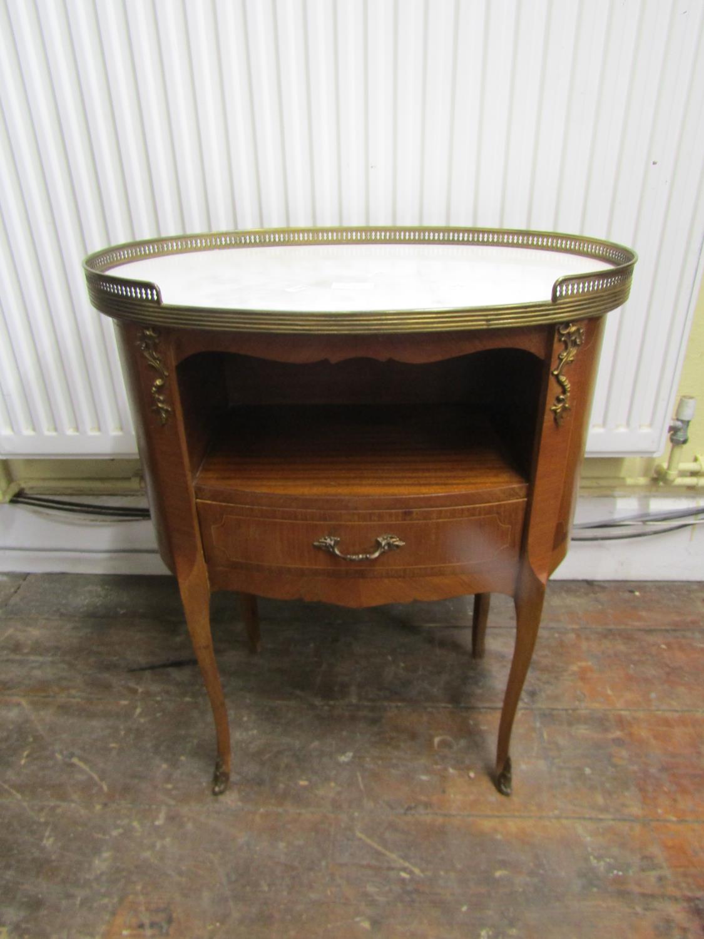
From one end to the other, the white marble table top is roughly 51.2 centimeters.
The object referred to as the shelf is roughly 31.4 centimeters long.
